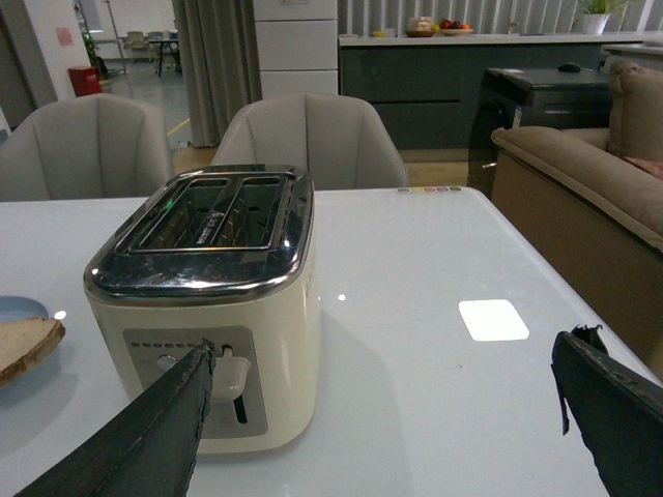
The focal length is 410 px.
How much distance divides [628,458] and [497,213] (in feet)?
2.44

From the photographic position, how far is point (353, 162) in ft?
3.38

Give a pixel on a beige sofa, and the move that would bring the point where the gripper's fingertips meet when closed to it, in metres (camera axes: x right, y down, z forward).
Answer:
(591,198), offset (0.704, -0.175, 1.028)

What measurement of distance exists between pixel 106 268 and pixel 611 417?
27.9 cm

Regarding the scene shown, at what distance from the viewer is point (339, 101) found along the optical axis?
3.312 ft

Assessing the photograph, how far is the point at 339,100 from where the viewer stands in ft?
3.32

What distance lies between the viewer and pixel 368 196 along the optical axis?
0.84 meters

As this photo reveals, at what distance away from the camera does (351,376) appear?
43.7 cm

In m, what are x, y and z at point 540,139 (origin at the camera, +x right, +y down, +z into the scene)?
(0.724, -0.399, 1.429)

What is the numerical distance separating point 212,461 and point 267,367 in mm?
136

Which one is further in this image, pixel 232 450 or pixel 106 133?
pixel 106 133

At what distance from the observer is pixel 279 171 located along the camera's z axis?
0.43m

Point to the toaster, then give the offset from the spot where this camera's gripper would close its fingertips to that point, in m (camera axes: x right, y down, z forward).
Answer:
[207, 300], offset (-0.084, 0.006, 0.151)

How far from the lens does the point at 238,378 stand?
0.26 meters

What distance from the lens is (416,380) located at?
1.413 ft

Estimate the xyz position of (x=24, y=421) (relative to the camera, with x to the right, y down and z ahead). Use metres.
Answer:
(-0.296, 0.162, 0.392)

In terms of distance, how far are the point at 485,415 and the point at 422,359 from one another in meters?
0.09

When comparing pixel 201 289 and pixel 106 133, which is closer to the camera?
pixel 201 289

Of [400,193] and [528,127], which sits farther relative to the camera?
[528,127]
